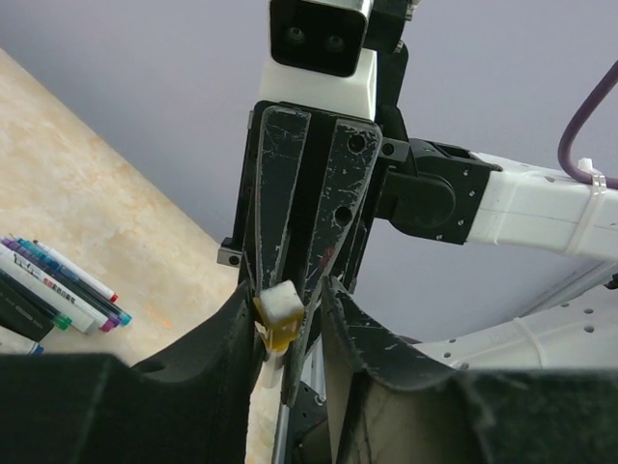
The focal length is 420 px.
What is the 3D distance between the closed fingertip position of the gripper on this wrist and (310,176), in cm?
6.3

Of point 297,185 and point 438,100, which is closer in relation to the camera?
point 297,185

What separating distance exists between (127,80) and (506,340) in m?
0.576

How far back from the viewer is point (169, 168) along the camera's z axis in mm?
631

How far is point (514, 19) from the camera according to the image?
1.793 ft

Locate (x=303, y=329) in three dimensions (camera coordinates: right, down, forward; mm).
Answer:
(-2, 39, 168)

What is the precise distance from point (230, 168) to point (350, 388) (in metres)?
0.574

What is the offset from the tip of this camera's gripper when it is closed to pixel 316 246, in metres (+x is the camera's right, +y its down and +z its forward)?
(0.010, -0.013, 0.031)

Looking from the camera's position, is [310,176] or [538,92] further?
[538,92]

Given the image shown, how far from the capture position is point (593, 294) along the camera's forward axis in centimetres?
36.9

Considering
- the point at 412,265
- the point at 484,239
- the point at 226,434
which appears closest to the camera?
the point at 226,434

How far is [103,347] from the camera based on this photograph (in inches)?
13.37

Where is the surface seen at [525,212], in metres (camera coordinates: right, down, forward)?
(0.149, -0.014, 0.292)

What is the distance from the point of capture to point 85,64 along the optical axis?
1.902 ft

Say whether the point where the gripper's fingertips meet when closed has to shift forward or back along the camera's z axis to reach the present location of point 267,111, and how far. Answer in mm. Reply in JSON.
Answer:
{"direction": "forward", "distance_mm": 39}

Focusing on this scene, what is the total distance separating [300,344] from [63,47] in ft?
2.025

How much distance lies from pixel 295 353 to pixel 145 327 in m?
0.278

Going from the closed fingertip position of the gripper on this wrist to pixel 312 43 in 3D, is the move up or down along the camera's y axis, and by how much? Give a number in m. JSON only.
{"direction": "up", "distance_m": 0.104}

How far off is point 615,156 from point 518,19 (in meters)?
0.237

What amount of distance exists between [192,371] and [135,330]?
0.349 meters

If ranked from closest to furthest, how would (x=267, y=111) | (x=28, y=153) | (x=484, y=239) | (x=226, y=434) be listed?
(x=226, y=434)
(x=267, y=111)
(x=484, y=239)
(x=28, y=153)

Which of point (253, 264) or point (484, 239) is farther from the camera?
point (484, 239)

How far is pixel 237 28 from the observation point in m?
0.560

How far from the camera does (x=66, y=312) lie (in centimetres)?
32.4

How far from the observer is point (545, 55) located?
0.560 m

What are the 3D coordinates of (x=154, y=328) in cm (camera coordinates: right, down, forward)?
(-15.1, 9.3, 39.8)

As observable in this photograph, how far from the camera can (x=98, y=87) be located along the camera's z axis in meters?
0.590
